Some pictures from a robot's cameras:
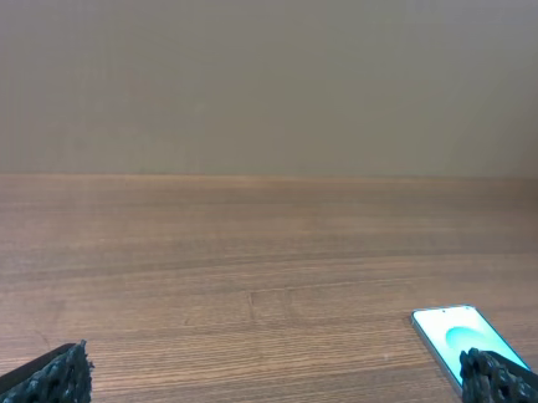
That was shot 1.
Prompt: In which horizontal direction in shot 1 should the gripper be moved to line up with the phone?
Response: Right.

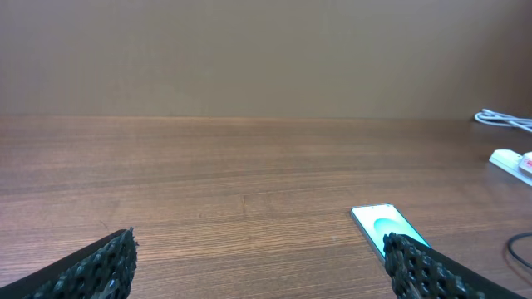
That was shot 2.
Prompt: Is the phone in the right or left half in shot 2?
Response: Right.

